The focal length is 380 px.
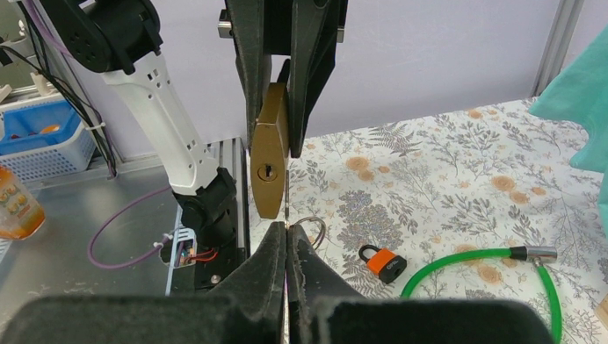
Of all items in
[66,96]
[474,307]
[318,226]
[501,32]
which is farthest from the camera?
[501,32]

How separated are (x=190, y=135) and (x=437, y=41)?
0.580 m

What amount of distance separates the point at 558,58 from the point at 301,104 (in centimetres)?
89.4

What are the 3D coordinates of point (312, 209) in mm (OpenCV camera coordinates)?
(14, 68, 692)

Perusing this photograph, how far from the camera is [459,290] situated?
21.12 inches

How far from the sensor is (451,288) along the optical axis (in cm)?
54.1

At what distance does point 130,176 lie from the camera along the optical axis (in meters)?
0.832

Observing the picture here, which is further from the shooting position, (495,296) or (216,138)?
(216,138)

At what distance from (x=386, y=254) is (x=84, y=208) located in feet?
2.018

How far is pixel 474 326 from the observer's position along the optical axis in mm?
32

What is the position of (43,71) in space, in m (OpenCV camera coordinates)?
(-0.494, -0.191, 0.701)

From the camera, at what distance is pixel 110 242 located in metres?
0.684

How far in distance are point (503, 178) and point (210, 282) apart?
543 millimetres

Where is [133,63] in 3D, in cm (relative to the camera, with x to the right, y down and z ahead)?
(-19.3, -12.3, 42.5)

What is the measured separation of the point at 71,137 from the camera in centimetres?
78.9

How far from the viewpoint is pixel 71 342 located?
30mm

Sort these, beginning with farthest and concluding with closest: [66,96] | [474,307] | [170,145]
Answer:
[66,96]
[170,145]
[474,307]

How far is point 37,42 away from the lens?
2.194 feet

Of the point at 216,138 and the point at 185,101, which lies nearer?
the point at 185,101

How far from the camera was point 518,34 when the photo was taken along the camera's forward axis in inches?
32.94

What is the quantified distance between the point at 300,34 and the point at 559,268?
1.811ft

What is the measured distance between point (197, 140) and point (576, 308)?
1.816 feet

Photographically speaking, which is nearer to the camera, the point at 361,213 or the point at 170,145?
the point at 170,145
